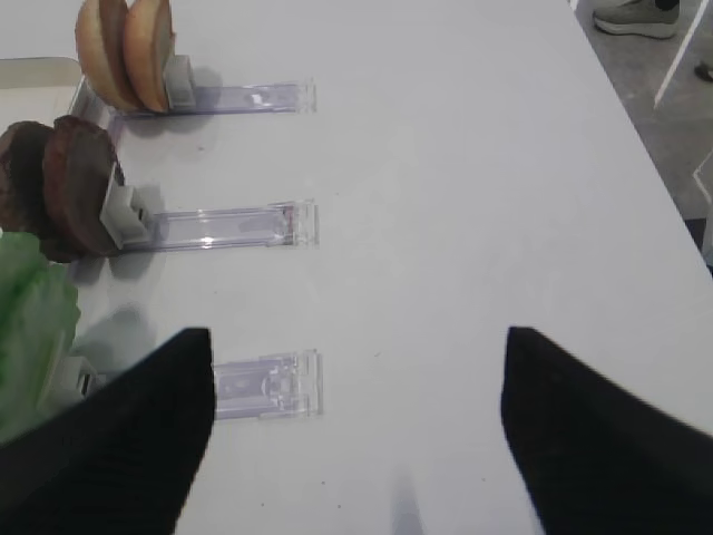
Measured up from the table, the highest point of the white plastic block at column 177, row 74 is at 45 mm.
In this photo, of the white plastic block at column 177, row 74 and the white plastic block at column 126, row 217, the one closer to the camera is the white plastic block at column 126, row 217.
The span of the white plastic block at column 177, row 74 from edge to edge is 26 mm.
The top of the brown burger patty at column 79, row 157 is 91 mm above the table.
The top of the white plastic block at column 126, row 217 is 42 mm above the table.
